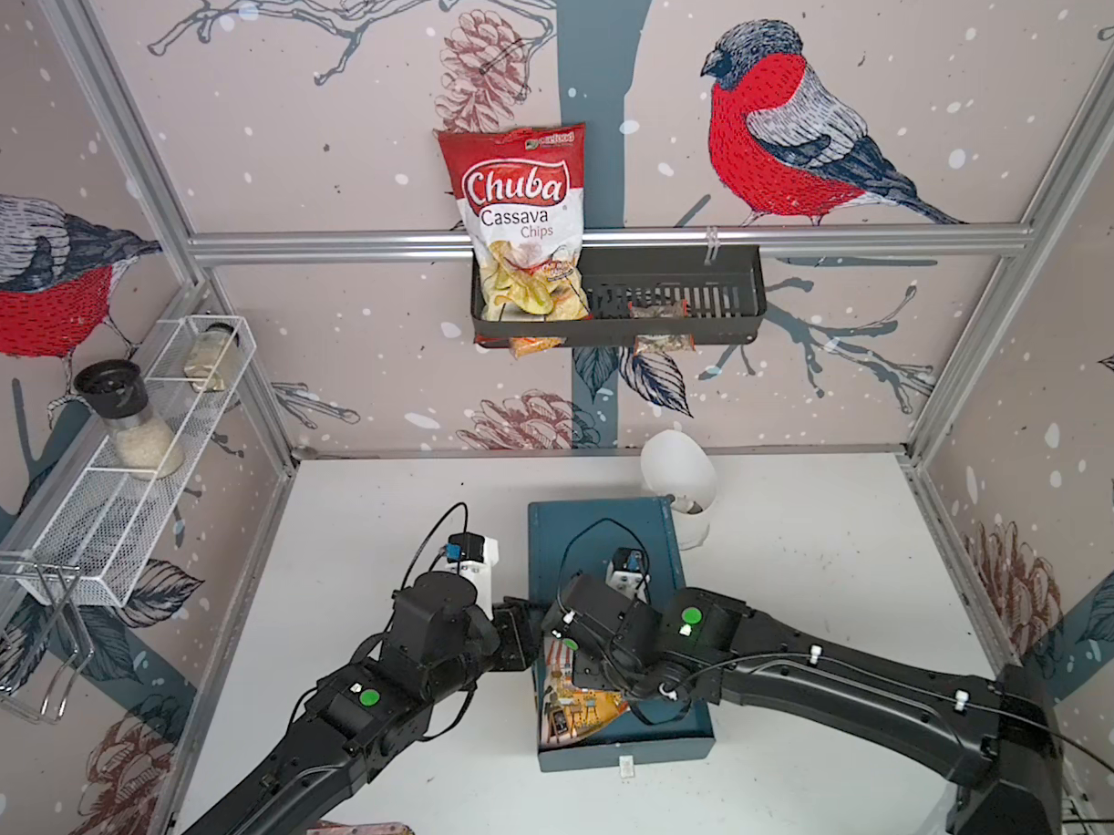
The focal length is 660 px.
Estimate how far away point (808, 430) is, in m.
1.25
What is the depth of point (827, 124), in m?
0.86
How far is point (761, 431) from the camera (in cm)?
124.9
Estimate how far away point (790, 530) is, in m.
1.11
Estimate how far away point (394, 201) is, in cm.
91.1
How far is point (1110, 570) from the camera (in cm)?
83.5
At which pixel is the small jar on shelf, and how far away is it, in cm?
(205, 369), 84.3 cm
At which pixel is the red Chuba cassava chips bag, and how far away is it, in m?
(521, 187), 0.822 m
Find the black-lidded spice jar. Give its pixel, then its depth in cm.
(146, 446), 74.1 cm
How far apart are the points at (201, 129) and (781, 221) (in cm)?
79.2
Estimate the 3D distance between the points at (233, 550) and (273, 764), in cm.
74.9
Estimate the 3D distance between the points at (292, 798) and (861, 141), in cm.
99.4
